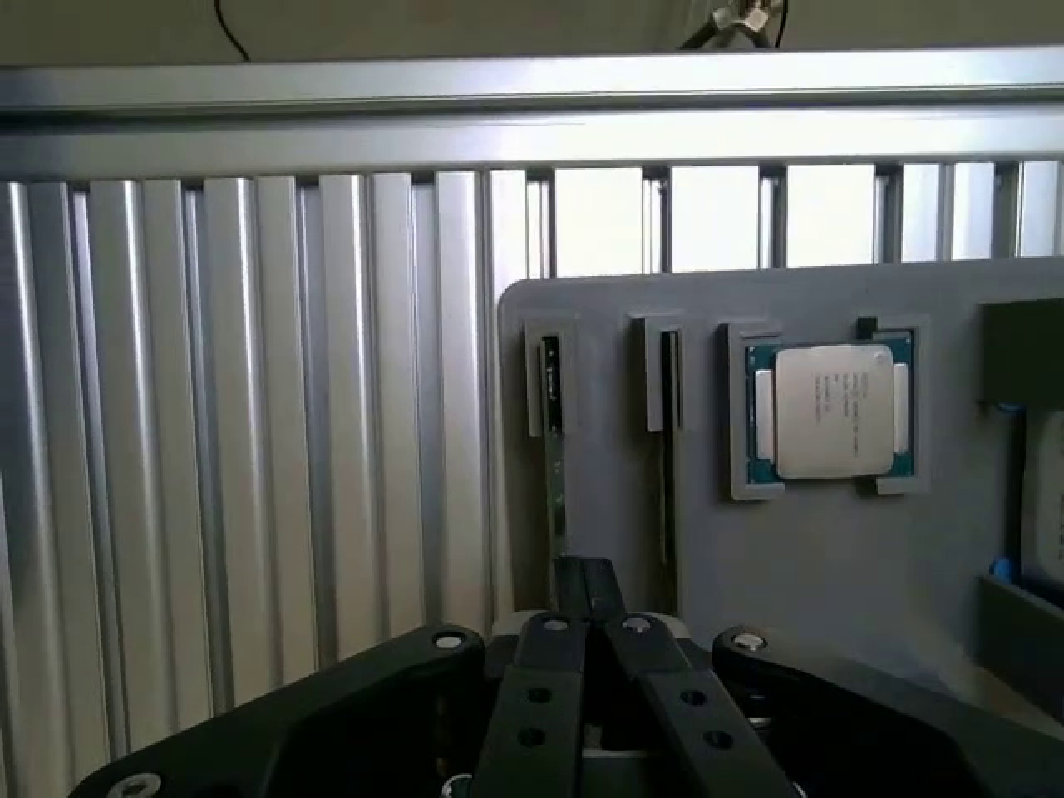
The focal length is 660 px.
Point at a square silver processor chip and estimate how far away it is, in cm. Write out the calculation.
Location: (833, 389)
Endpoints: (833, 346), (835, 478)
Size in pixels = √((835 − 833)² + (478 − 346)²) = 132 px
True size ≈ 4.2 cm
Distance = focal length × true size ÷ size in pixels = 660 × 4.2 ÷ 132 = 21.0 cm
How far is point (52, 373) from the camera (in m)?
0.234
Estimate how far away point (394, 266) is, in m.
0.229
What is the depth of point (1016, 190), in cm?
22.3
